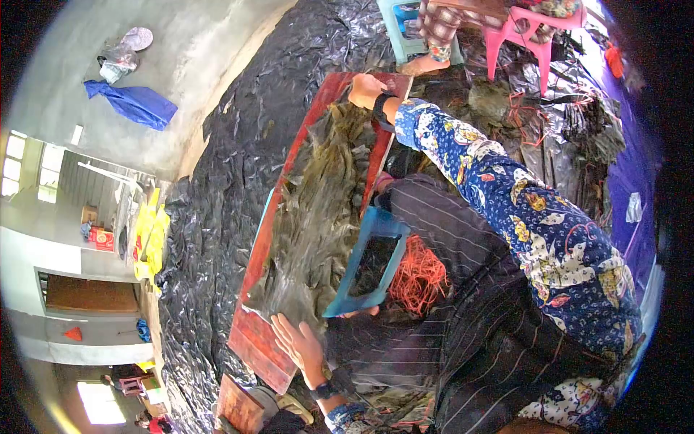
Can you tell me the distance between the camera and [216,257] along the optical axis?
1297mm

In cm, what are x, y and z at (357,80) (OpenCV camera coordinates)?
(5.2, -28.2, 40.3)

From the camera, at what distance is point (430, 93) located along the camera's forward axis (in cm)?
83.3

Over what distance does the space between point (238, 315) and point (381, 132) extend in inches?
24.21

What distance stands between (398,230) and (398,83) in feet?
1.436

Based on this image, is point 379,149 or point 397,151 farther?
point 397,151

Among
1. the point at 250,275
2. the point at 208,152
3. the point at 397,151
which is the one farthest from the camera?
the point at 208,152

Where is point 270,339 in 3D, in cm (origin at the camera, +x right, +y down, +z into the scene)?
(-16.1, 32.4, 49.8)

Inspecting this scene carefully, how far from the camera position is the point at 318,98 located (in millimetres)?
544

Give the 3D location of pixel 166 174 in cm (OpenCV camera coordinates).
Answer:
(-165.7, -39.9, 173.8)

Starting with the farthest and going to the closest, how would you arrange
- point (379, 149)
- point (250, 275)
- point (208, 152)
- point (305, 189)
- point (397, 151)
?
point (208, 152), point (397, 151), point (250, 275), point (305, 189), point (379, 149)

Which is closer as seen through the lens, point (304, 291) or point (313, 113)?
point (304, 291)

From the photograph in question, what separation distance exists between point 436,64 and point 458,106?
24.2 cm

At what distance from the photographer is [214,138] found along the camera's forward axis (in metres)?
1.593

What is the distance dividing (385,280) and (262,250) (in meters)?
0.414

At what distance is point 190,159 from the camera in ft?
5.611

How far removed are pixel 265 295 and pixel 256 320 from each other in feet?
0.308

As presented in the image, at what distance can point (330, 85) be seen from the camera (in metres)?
0.535

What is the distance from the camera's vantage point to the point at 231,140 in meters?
1.452

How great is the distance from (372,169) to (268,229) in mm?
299

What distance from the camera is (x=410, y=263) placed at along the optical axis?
2.608 feet

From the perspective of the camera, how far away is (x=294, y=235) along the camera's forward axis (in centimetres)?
50.2

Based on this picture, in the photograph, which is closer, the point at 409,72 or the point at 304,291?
the point at 304,291
